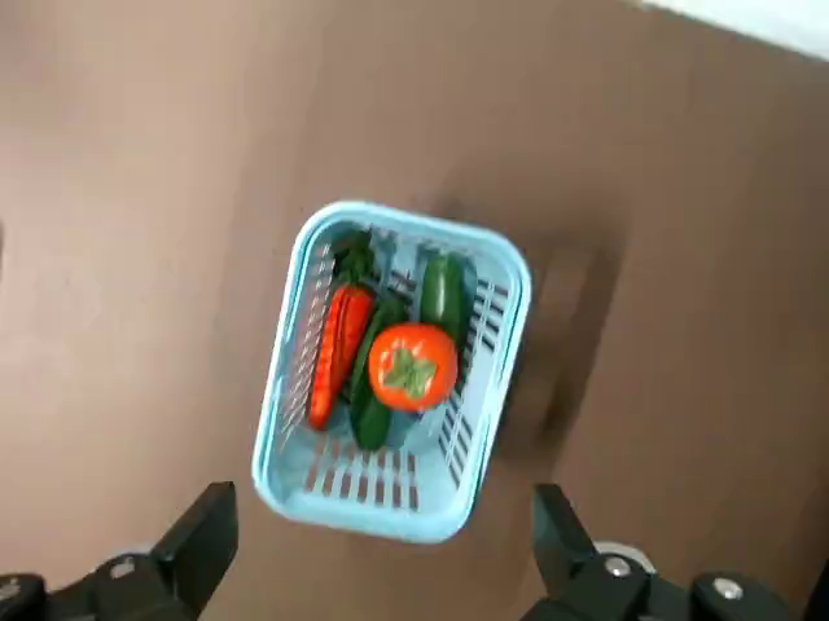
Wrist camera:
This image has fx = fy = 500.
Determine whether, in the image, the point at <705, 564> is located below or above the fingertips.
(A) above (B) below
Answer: (B)
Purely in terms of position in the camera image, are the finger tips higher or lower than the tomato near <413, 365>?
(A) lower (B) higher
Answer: (A)
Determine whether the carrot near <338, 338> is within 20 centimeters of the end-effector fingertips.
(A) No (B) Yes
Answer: (A)
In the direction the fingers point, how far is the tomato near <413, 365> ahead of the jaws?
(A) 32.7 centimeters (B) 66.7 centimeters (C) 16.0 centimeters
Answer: (A)
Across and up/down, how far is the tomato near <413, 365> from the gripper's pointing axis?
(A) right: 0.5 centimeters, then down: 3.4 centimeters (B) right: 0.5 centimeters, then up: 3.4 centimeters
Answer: (A)
